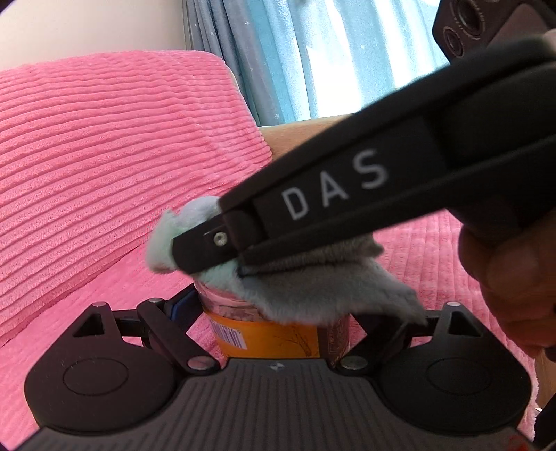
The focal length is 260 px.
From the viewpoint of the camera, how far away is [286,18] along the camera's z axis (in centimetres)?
80.0

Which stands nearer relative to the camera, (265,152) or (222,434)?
(222,434)

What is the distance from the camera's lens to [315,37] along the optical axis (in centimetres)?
82.0

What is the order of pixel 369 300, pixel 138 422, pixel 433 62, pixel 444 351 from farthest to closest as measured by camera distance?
1. pixel 433 62
2. pixel 369 300
3. pixel 444 351
4. pixel 138 422

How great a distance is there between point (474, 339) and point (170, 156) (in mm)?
639

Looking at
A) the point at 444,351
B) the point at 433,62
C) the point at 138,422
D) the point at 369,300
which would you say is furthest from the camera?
the point at 433,62

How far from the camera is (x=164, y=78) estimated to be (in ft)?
1.83

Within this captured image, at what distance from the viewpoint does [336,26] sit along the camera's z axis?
768 mm

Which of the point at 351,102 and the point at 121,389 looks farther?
the point at 351,102

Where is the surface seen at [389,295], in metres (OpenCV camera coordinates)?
(0.041, 0.022, 0.094)

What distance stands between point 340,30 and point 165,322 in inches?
44.68

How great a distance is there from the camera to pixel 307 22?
79.2 cm

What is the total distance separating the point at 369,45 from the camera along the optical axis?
76.9cm

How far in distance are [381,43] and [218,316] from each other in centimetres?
109.5

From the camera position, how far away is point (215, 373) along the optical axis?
0.06 meters

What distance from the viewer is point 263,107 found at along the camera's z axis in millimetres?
931

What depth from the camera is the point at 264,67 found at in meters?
0.88

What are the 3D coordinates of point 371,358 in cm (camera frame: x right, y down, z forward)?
(2.5, 3.3, 6.5)

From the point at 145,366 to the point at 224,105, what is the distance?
0.85m

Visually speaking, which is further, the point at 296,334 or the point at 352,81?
the point at 352,81

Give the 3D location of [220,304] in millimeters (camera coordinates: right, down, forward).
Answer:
(-26, 28, 108)

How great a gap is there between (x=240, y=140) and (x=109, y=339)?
2.646 feet

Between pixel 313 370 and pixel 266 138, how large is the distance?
928mm
